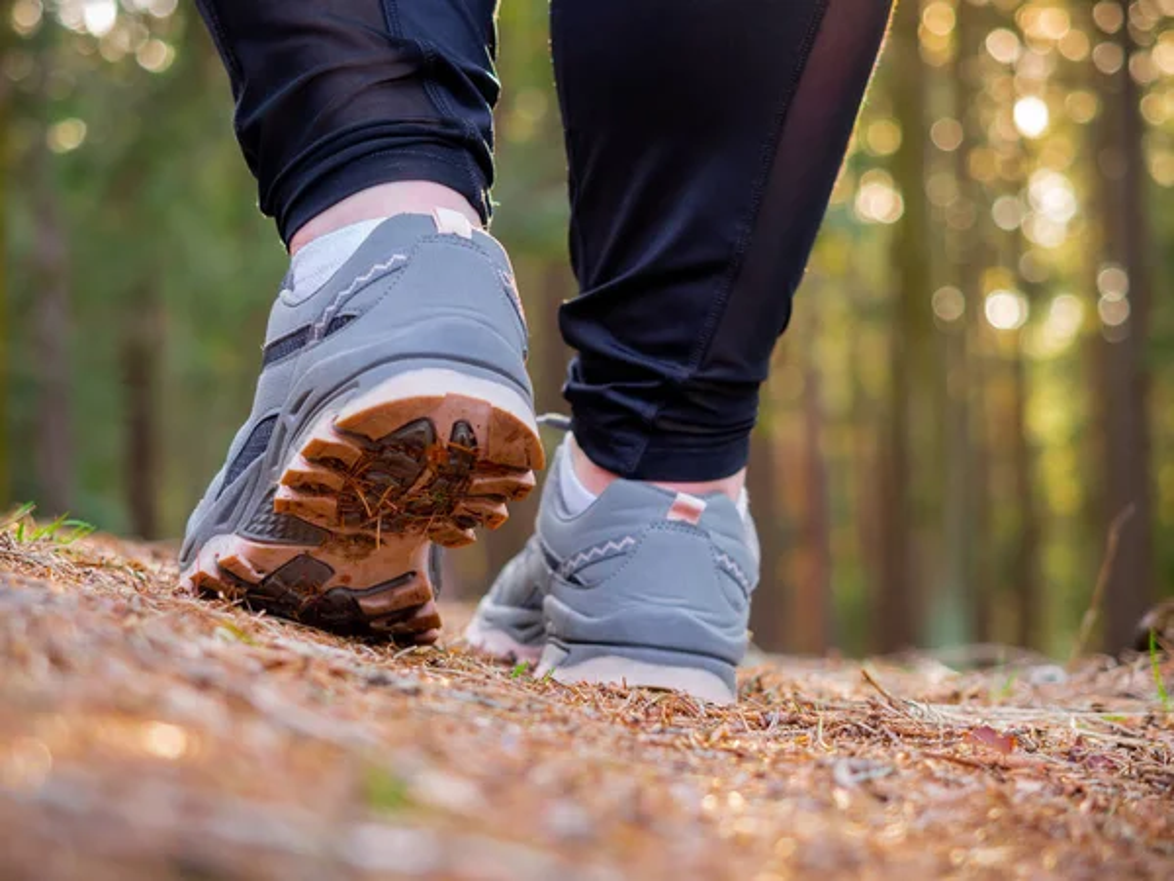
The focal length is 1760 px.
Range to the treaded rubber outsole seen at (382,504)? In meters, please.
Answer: The treaded rubber outsole seen at (382,504) sits 0.654 meters from the camera.
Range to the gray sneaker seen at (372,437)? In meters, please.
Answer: The gray sneaker seen at (372,437) sits 0.630 meters from the camera.
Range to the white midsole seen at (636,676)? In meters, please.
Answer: The white midsole seen at (636,676) sits 0.720 meters from the camera.
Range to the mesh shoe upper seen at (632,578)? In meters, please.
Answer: The mesh shoe upper seen at (632,578) sits 0.736 meters from the camera.
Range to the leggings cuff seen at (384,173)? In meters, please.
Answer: The leggings cuff seen at (384,173) sits 0.664 meters from the camera.
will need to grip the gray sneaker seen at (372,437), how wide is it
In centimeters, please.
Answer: Width-wise, the gray sneaker seen at (372,437) comes in at 10.3 centimeters.
